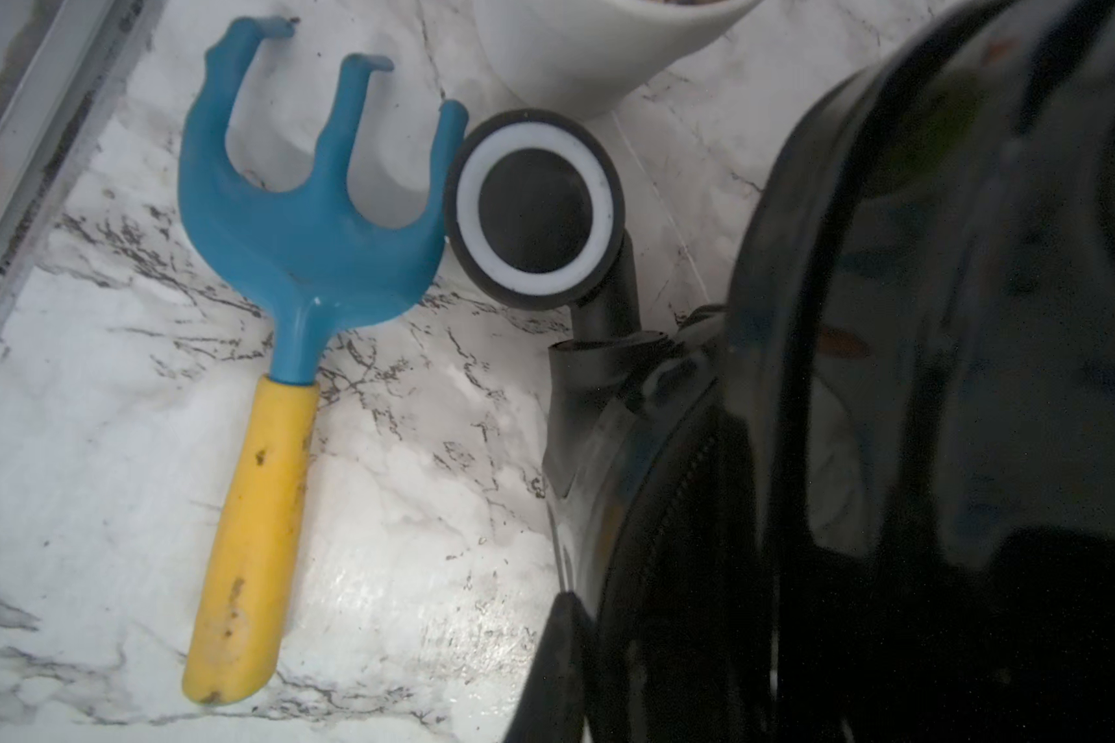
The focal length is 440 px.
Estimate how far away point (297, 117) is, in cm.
15.1
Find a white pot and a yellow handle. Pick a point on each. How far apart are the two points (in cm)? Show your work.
White pot: at (602, 31), depth: about 10.4 cm
Yellow handle: at (252, 542), depth: about 13.9 cm
Difference in the image plane: about 16.9 cm
Depth difference = 13.9 - 10.4 = 3.5 cm
Distance = sqrt(difference in the image plane^2 + depth difference^2) = sqrt(16.9^2 + 3.5^2) = 17.3 cm
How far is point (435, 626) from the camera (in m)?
0.181
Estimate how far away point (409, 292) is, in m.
0.144
